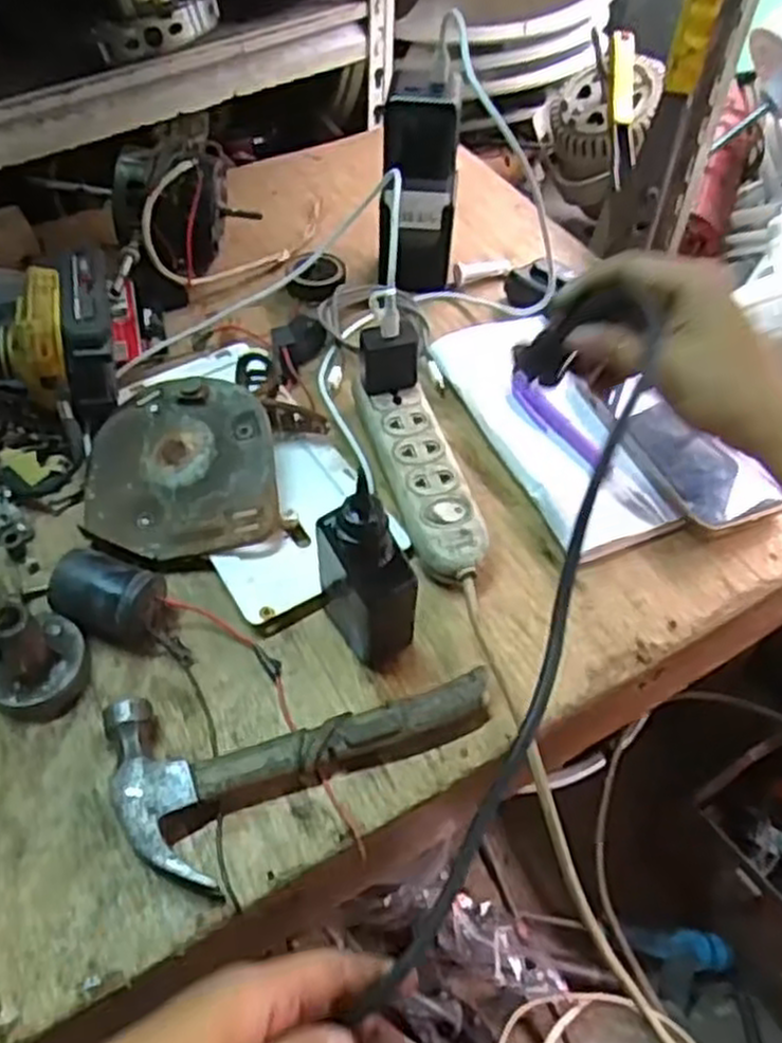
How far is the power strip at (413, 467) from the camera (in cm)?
55.4
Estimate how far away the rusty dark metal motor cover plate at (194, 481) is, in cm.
54.3
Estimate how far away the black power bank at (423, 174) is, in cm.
64.5
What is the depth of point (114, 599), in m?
0.47
